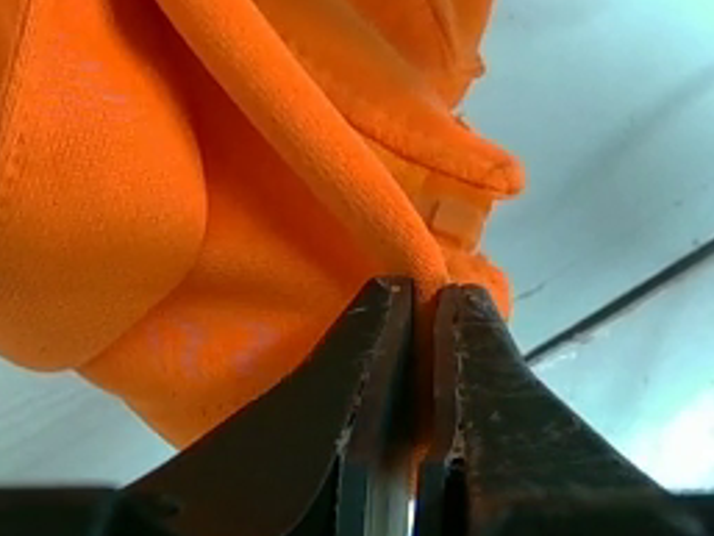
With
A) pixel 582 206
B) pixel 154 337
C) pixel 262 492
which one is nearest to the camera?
pixel 262 492

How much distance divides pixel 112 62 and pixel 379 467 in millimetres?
78

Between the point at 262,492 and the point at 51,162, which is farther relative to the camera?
the point at 51,162

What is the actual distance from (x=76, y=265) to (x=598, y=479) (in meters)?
0.097

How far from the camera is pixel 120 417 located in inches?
9.96

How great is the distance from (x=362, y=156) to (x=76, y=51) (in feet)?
0.136

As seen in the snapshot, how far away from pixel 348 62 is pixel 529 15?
156mm

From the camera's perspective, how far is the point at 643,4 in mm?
358

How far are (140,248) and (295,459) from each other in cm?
7.7

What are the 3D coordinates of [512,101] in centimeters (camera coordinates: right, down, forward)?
(4.7, -5.0, 32.3)

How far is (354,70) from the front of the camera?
0.609 ft

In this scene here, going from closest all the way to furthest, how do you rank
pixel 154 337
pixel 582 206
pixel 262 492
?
1. pixel 262 492
2. pixel 154 337
3. pixel 582 206

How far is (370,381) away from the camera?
0.349 feet

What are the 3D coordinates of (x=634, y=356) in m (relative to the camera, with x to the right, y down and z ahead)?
(0.092, 0.029, 0.357)

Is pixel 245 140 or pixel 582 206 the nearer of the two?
pixel 245 140

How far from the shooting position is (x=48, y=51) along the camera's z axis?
0.148 m

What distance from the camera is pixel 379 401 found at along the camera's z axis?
105 millimetres

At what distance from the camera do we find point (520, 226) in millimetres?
325

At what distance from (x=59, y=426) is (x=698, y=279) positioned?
228 mm

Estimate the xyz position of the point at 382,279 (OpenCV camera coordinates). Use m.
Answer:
(0.004, 0.001, 0.149)

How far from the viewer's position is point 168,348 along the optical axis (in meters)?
0.172

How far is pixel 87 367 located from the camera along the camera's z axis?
174mm
